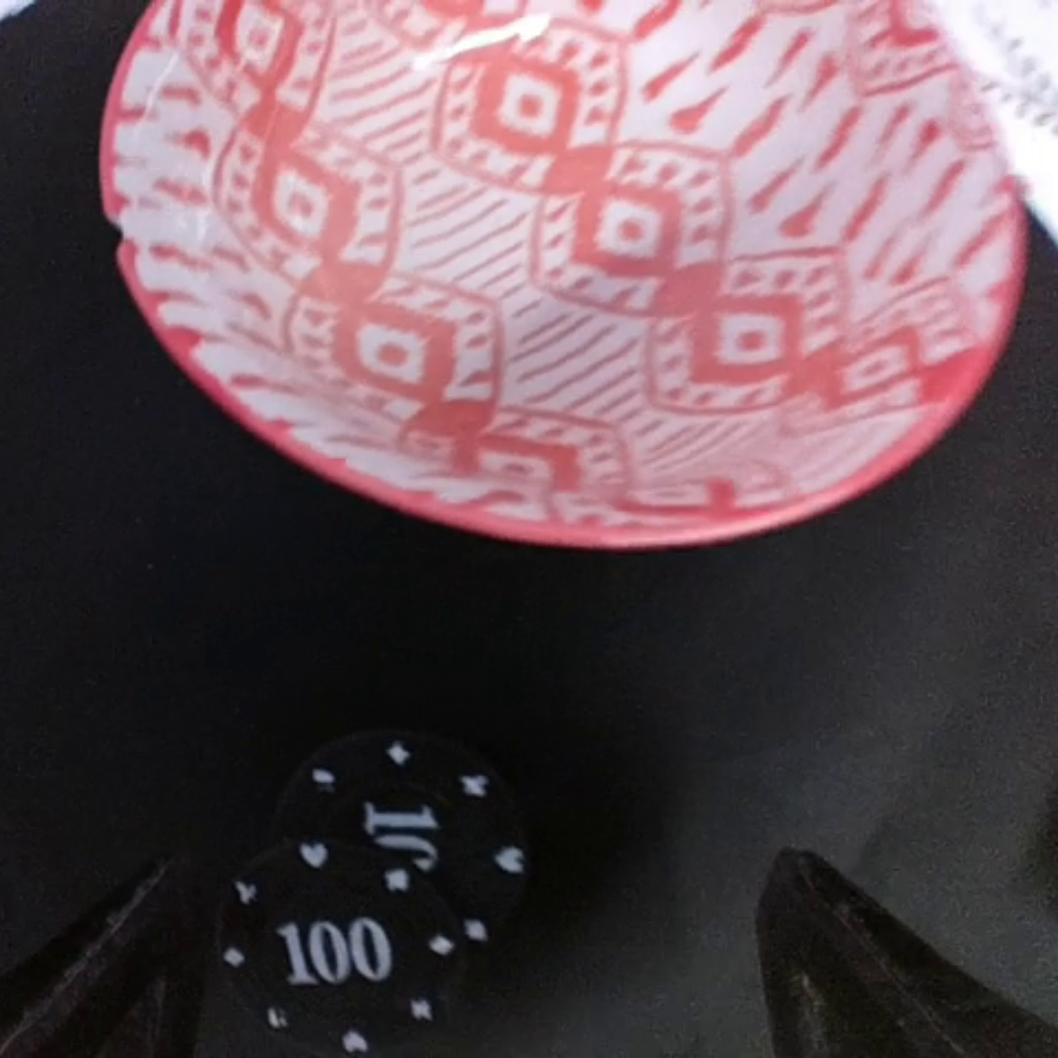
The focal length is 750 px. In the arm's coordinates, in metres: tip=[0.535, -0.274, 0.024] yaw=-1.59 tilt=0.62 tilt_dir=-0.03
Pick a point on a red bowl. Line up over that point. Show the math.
Red bowl: at (554, 265)
Spot straight below the gripper: (483, 884)
Error right in the picture: about 0.012 m
Error up in the picture: about 0.098 m
Picture right, in the arm's axes = (cos(yaw), sin(yaw)) = (cos(-1.59), sin(-1.59)) = (-0.019, -1.000)
Picture up, in the arm's axes = (-sin(yaw), cos(yaw)) = (1.000, -0.019)
Move = error right * picture right + error up * picture up = 0.012 * (-0.019, -1.000) + 0.098 * (1.000, -0.019) = (0.098, -0.014) m
Target = tip + move = (0.535, -0.274) + (0.098, -0.014) = (0.633, -0.288) m
Length of the move = sqrt(0.098^2 + (-0.014)^2) = 0.099 m
Lined up already (within 0.02 m)? 0.099 >= 0.02, so no
